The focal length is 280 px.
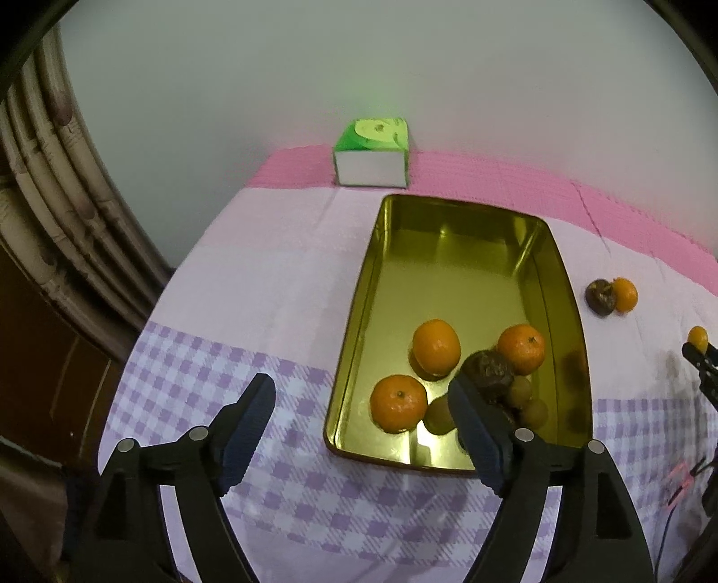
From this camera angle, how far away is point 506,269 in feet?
0.839

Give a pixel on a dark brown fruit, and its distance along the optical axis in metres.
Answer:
(488, 370), 0.167 metres

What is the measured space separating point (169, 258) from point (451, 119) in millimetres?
1018

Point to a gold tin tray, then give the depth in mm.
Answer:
(449,251), 271 mm

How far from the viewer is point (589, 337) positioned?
0.203m

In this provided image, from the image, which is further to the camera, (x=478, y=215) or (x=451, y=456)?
(x=478, y=215)

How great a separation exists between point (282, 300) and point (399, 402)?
145mm

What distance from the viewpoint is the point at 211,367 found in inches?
8.46

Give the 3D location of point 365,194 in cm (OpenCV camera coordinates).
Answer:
(0.7, -14.2, 34.1)

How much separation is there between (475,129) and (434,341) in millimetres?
372

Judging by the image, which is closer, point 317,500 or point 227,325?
point 317,500

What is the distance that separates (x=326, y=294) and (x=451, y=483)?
7.45 inches

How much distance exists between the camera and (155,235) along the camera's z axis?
2.484ft

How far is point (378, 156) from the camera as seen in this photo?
311mm

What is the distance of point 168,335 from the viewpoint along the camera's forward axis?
23.6 cm

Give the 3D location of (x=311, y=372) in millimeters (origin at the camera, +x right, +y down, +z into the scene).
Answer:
(-38, 54, 209)

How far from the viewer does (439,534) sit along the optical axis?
0.439 feet

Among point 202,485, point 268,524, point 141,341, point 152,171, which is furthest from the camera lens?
point 152,171

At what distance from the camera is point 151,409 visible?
0.192 meters
